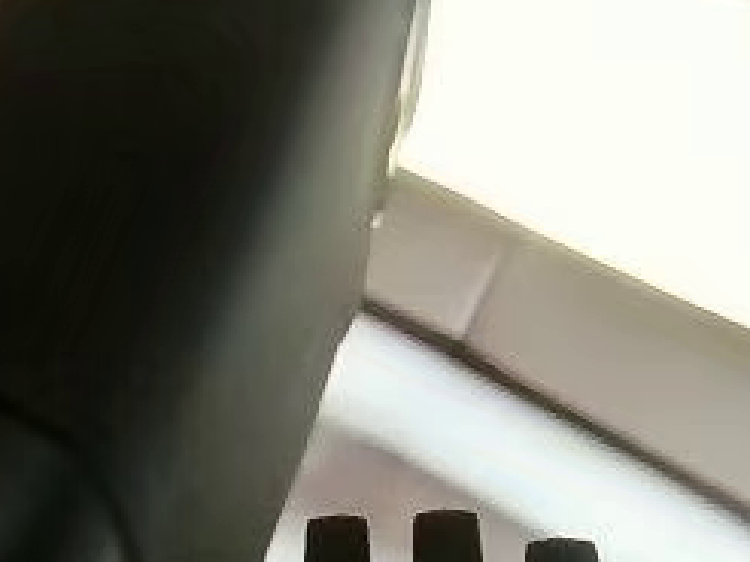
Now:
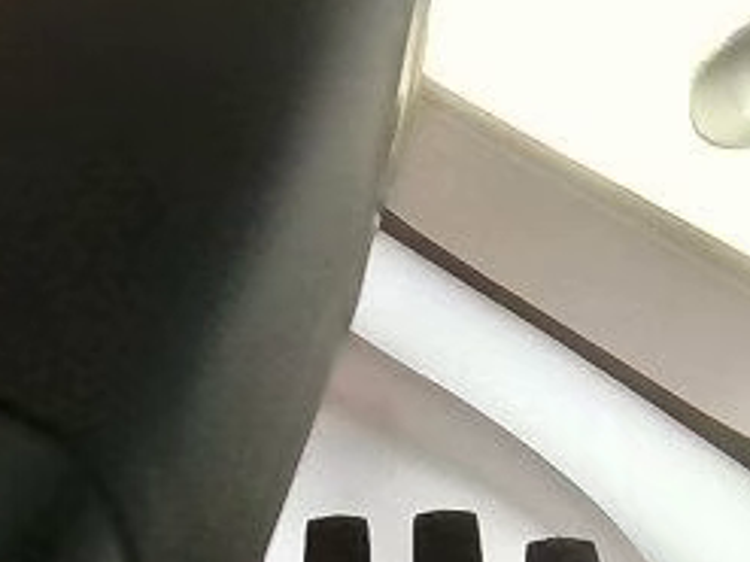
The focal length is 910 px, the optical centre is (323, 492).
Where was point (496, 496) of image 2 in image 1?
out of view
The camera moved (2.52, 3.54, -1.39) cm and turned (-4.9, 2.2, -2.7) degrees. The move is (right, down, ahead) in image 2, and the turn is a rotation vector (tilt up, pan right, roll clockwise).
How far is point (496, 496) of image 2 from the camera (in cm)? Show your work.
Same point in image 1: out of view, so can't triangulate
Depth ≈ 38.7 cm
